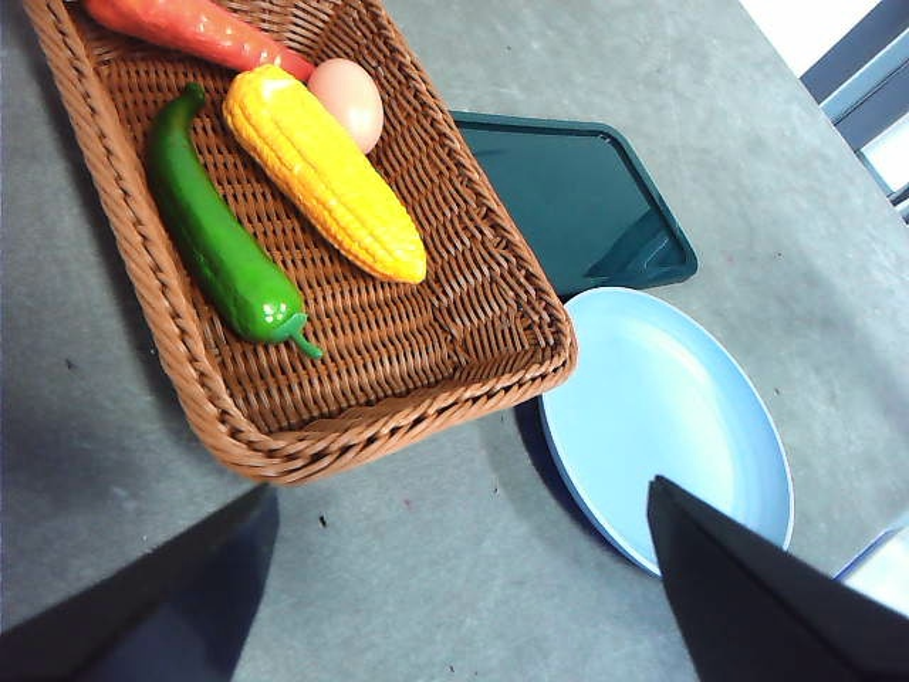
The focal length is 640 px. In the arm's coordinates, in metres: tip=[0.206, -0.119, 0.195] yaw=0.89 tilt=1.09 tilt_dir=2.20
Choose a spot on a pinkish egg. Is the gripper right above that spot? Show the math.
Pinkish egg: pixel (350, 100)
Going straight down, the gripper lands at: (263, 679)
Offset right in the picture ≈ -0.021 m, ignoring height (the point only appears right of the landing spot because of the viewpoint)
Offset up in the picture ≈ 0.279 m
Picture right, in the arm's axes = (cos(yaw), sin(yaw)) = (cos(0.89), sin(0.89)) = (0.629, 0.777)
Picture up, in the arm's axes = (-sin(yaw), cos(yaw)) = (-0.777, 0.629)
Move = offset right * picture right + offset up * picture up = -0.021 * (0.629, 0.777) + 0.279 * (-0.777, 0.629) = (-0.230, 0.159) m
New position = tip + move = (0.206, -0.119) + (-0.230, 0.159) = (-0.024, 0.040) m
Distance to move = sqrt((-0.230)^2 + 0.159^2) = 0.280 m
Lined up (within 0.02 m)? 0.280 >= 0.02, so no
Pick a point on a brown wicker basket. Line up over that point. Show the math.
Brown wicker basket: pixel (469, 361)
Going straight down, the gripper lands at: (263, 679)
Offset right in the picture ≈ 0.078 m
Offset up in the picture ≈ 0.162 m
Picture right, in the arm's axes = (cos(yaw), sin(yaw)) = (cos(0.89), sin(0.89)) = (0.629, 0.777)
Picture up, in the arm's axes = (-sin(yaw), cos(yaw)) = (-0.777, 0.629)
Move = offset right * picture right + offset up * picture up = 0.078 * (0.629, 0.777) + 0.162 * (-0.777, 0.629) = (-0.077, 0.163) m
New position = tip + move = (0.206, -0.119) + (-0.077, 0.163) = (0.129, 0.044) m
Distance to move = sqrt((-0.077)^2 + 0.163^2) = 0.180 m
Lined up already (within 0.02 m)? 0.180 >= 0.02, so no
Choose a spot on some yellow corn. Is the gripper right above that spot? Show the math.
Yellow corn: pixel (325, 169)
Going straight down, the gripper lands at: (263, 679)
Offset right in the picture ≈ -0.026 m, ignoring height (the point only appears right of the landing spot because of the viewpoint)
Offset up in the picture ≈ 0.213 m
Picture right, in the arm's axes = (cos(yaw), sin(yaw)) = (cos(0.89), sin(0.89)) = (0.629, 0.777)
Picture up, in the arm's axes = (-sin(yaw), cos(yaw)) = (-0.777, 0.629)
Move = offset right * picture right + offset up * picture up = -0.026 * (0.629, 0.777) + 0.213 * (-0.777, 0.629) = (-0.182, 0.114) m
New position = tip + move = (0.206, -0.119) + (-0.182, 0.114) = (0.024, -0.005) m
Distance to move = sqrt((-0.182)^2 + 0.114^2) = 0.215 m
Lined up (within 0.02 m)? 0.215 >= 0.02, so no
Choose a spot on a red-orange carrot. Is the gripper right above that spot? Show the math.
Red-orange carrot: pixel (193, 29)
Going straight down, the gripper lands at: (263, 679)
Offset right in the picture ≈ -0.104 m
Offset up in the picture ≈ 0.272 m
Picture right, in the arm's axes = (cos(yaw), sin(yaw)) = (cos(0.89), sin(0.89)) = (0.629, 0.777)
Picture up, in the arm's axes = (-sin(yaw), cos(yaw)) = (-0.777, 0.629)
Move = offset right * picture right + offset up * picture up = -0.104 * (0.629, 0.777) + 0.272 * (-0.777, 0.629) = (-0.277, 0.090) m
New position = tip + move = (0.206, -0.119) + (-0.277, 0.090) = (-0.071, -0.029) m
Distance to move = sqrt((-0.277)^2 + 0.090^2) = 0.291 m
Lined up (within 0.02 m)? 0.291 >= 0.02, so no
